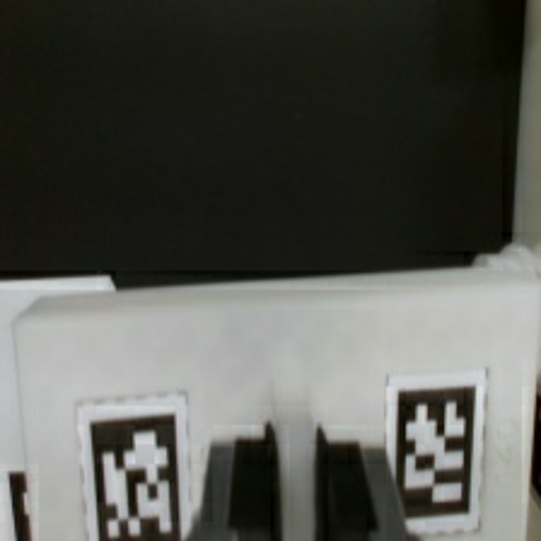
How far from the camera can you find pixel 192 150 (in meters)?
0.152

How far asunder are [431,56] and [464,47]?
0.012 metres

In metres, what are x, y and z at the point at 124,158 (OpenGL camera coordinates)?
(-0.060, 0.024, -0.154)

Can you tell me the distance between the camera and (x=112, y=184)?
15.5cm

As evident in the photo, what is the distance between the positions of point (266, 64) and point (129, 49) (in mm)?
54

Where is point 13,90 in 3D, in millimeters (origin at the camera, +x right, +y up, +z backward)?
(-104, 39, -152)

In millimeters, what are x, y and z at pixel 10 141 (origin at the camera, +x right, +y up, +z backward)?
(-106, 28, -154)

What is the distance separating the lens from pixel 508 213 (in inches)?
5.88

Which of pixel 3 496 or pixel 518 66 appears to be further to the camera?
pixel 3 496

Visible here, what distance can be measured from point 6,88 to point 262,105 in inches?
4.02

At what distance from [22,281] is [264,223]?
0.103 m

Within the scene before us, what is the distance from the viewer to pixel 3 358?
0.163m

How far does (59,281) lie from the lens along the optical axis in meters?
0.160

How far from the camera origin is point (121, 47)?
0.487 ft

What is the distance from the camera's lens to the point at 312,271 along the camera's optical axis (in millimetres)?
157

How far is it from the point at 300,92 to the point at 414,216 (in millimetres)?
53

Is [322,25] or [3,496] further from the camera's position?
[3,496]

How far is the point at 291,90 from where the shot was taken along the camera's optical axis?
14.8 centimetres

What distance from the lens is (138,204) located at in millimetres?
156

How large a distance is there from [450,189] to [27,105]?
0.552ft
